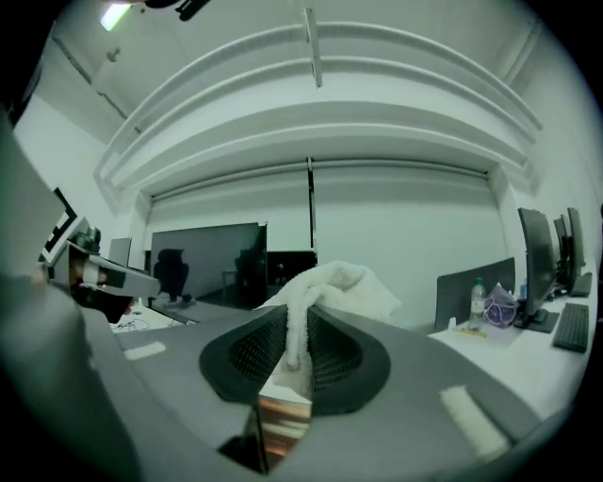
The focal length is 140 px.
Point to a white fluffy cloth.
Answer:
(333, 283)

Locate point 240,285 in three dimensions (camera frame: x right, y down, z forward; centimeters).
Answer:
(-16.3, 13.0, 35.2)

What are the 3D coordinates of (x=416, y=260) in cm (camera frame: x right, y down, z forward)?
(59.6, 11.9, 60.9)

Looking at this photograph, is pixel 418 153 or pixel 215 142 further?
pixel 215 142

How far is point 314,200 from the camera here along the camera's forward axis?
76.9cm

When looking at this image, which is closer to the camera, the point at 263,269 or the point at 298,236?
the point at 263,269

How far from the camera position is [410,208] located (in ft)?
2.20

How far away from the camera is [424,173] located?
2.278ft

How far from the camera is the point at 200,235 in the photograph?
394 mm

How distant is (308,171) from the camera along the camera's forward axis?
809 millimetres

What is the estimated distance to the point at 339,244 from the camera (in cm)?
69.7

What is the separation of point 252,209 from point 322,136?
560mm

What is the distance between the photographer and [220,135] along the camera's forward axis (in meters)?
0.71

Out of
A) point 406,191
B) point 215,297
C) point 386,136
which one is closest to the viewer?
point 215,297

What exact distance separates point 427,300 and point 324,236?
2.124 ft

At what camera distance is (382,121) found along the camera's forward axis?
625 mm

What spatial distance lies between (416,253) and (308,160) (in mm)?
793

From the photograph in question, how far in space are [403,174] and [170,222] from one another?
172.6cm
